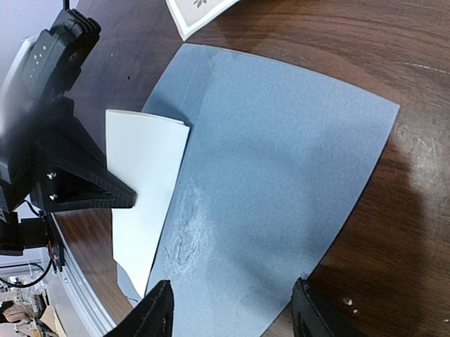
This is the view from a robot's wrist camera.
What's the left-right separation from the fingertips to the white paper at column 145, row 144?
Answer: 5.2 centimetres left
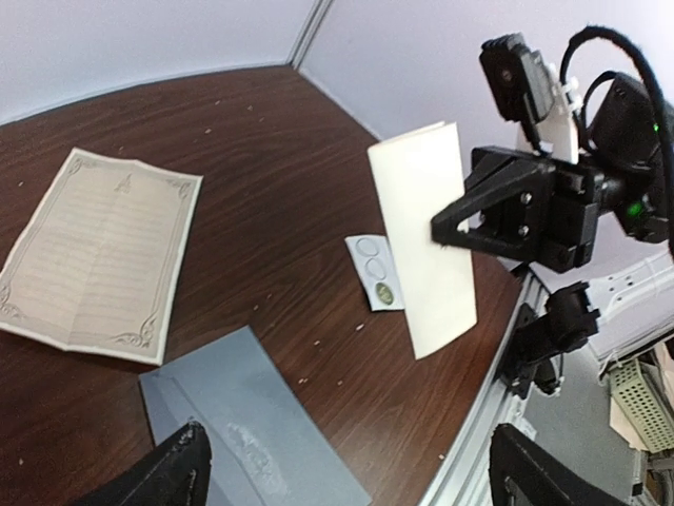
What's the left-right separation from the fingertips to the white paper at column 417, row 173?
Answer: 3.4 centimetres right
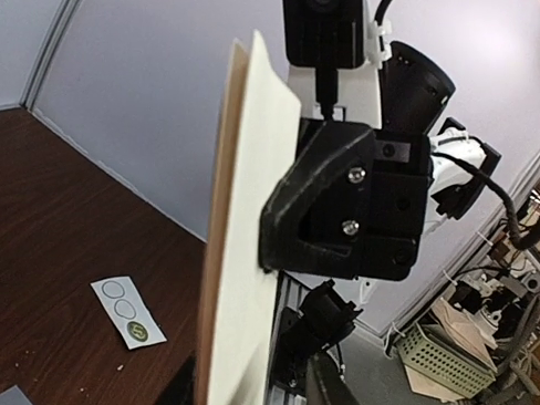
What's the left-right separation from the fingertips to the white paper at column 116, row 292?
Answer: 19.4 centimetres left
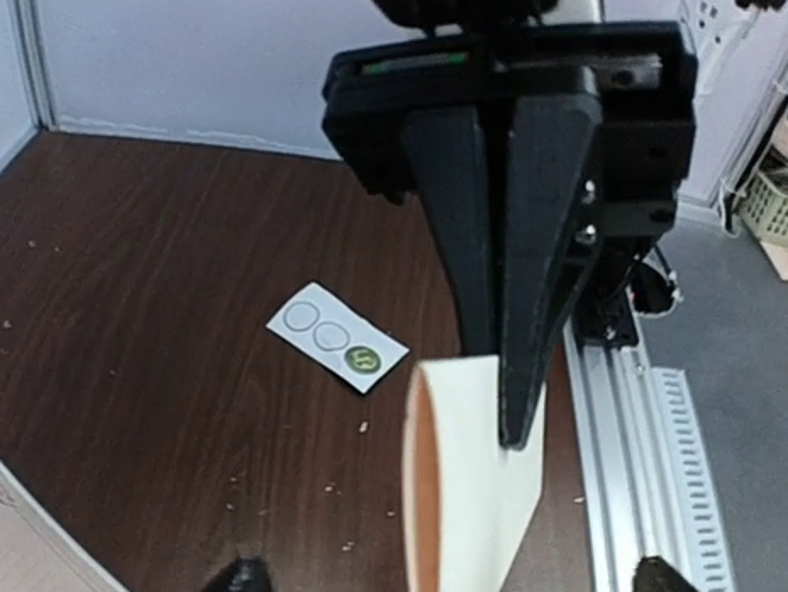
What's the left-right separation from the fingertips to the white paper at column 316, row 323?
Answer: 12.2 centimetres left
